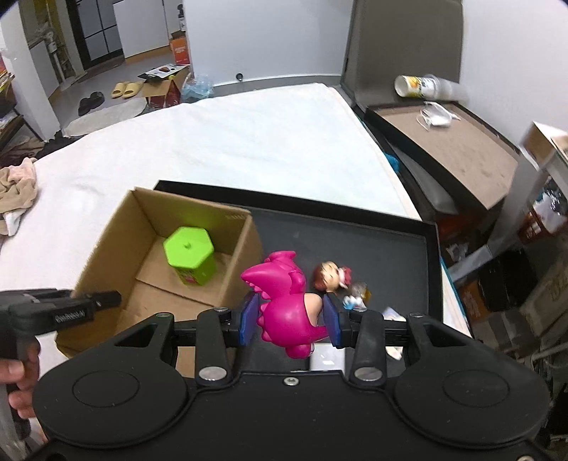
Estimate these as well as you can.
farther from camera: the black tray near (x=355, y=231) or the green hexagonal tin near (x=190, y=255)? the black tray
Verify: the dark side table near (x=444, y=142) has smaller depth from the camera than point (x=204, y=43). yep
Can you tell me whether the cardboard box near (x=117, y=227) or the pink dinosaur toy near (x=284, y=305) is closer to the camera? the pink dinosaur toy
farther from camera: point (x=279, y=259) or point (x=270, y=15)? point (x=270, y=15)
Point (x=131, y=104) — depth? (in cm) 132.2 cm
